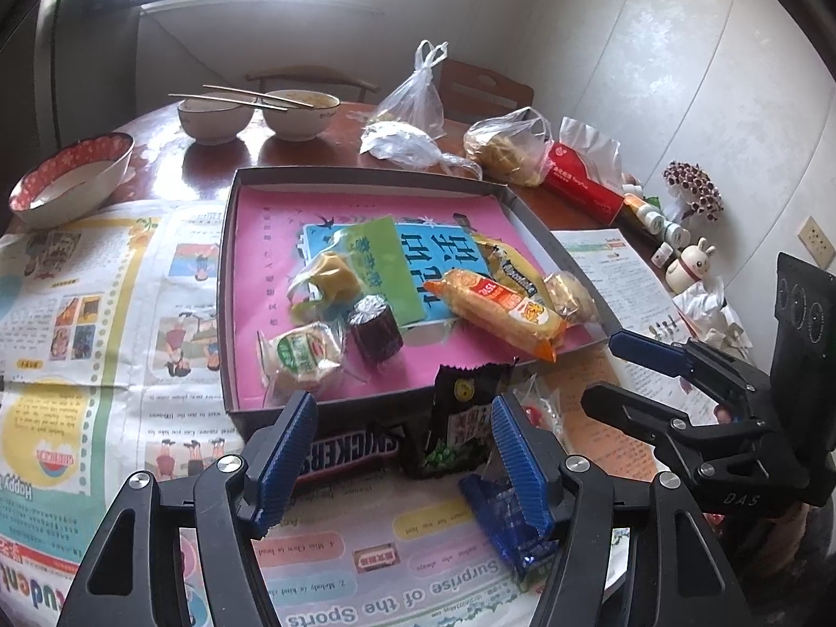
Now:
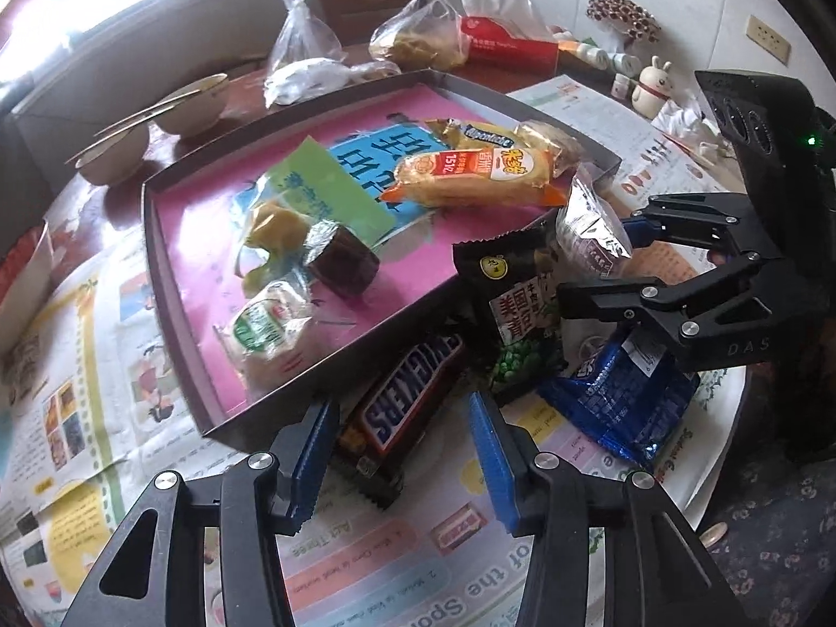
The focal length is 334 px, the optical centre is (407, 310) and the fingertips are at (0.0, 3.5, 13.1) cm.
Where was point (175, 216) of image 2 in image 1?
[251, 215]
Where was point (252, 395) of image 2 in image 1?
[271, 400]
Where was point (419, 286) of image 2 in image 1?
[421, 376]
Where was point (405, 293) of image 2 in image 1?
[410, 376]
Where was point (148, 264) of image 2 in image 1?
[222, 252]
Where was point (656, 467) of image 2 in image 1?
[532, 577]
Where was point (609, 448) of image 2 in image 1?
[496, 546]
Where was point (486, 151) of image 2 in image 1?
[518, 295]
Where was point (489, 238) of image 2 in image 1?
[470, 367]
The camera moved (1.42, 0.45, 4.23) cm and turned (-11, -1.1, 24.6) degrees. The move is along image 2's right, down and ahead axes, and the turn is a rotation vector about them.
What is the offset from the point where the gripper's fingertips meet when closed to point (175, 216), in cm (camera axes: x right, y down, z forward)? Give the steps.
In image 1: (251, 215)
Lens distortion: too large to triangulate
Estimated depth ≈ 19.8 cm
Right of the camera ≈ -17.3 cm
Down from the camera ≈ -7.0 cm
From the fingertips = (right, down, depth) - fingertips = (-17.3, -7.0, 19.8) - (0.0, 3.5, 13.1) = (-17.3, -10.5, 6.7) cm
If I closed now, would that point be between the fingertips? no
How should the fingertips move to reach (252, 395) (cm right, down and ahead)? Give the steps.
In image 1: (271, 400)
Lens distortion: too large to triangulate
Estimated depth ≈ 12.0 cm
Right of the camera ≈ -6.2 cm
Down from the camera ≈ 3.4 cm
From the fingertips = (right, down, depth) - fingertips = (-6.2, 3.4, 12.0) - (0.0, 3.5, 13.1) = (-6.2, -0.1, -1.1) cm
If I closed now, would that point be between the fingertips? no
